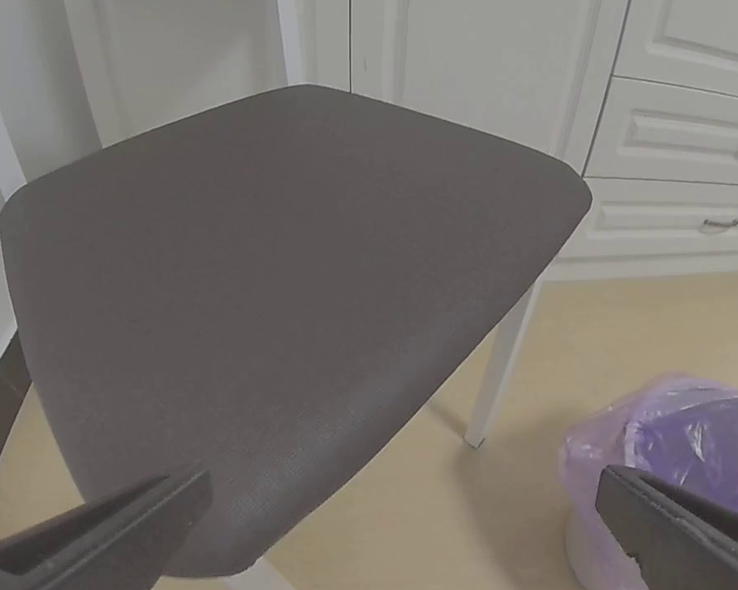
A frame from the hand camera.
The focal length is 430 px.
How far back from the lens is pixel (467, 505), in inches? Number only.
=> 21.5
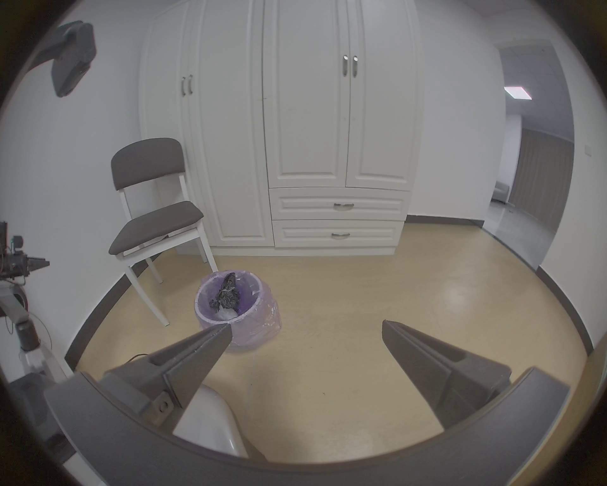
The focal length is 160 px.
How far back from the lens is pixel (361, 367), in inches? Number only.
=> 18.8
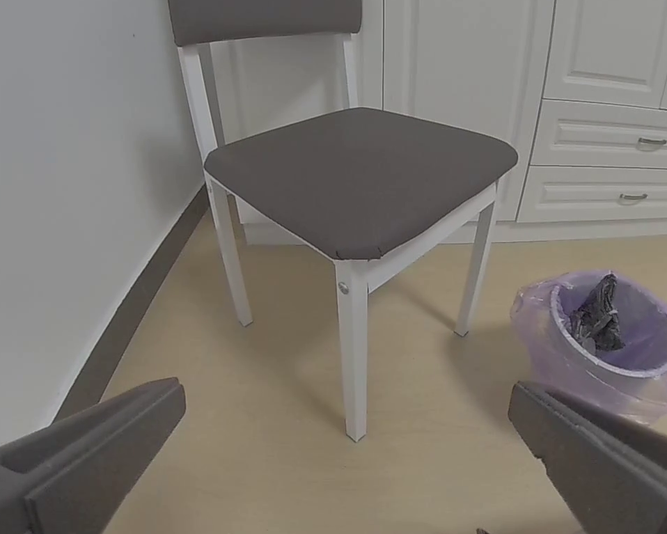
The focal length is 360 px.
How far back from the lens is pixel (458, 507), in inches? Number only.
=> 20.1
